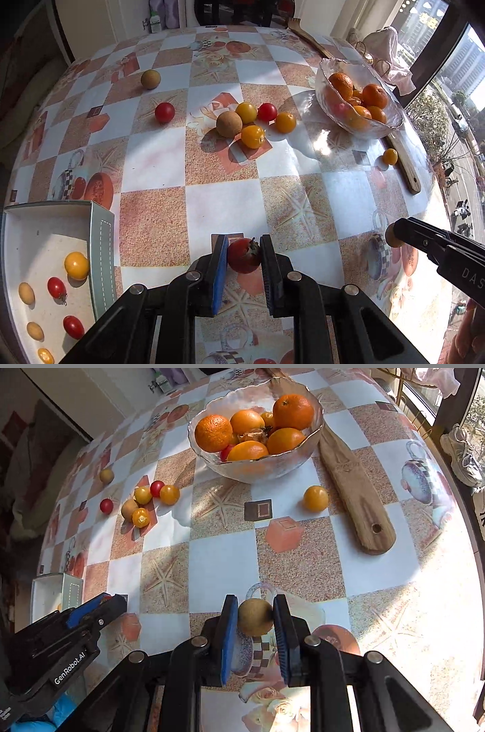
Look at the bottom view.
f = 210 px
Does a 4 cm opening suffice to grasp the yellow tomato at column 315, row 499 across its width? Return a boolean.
True
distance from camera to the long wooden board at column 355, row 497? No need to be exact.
15 cm.
